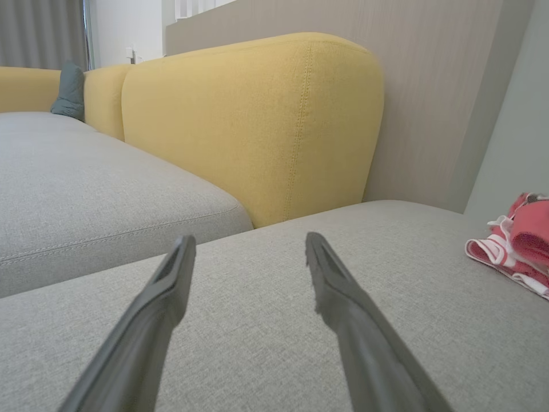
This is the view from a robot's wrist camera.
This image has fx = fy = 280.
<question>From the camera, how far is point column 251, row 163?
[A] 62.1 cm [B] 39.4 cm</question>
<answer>A</answer>
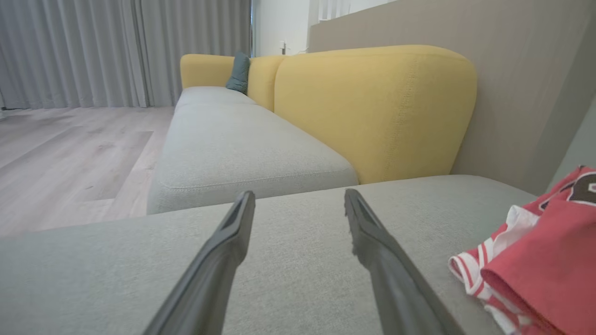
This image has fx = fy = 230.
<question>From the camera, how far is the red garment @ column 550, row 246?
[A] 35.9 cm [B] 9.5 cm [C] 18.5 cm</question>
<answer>C</answer>
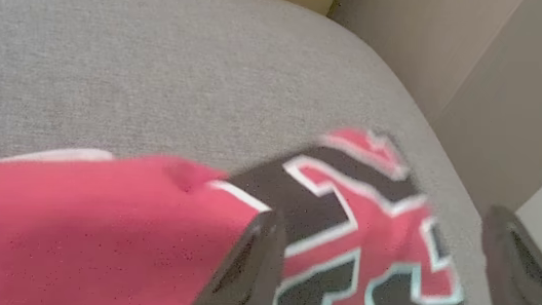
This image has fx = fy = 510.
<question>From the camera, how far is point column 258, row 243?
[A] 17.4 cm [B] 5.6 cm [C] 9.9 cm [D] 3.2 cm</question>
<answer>C</answer>
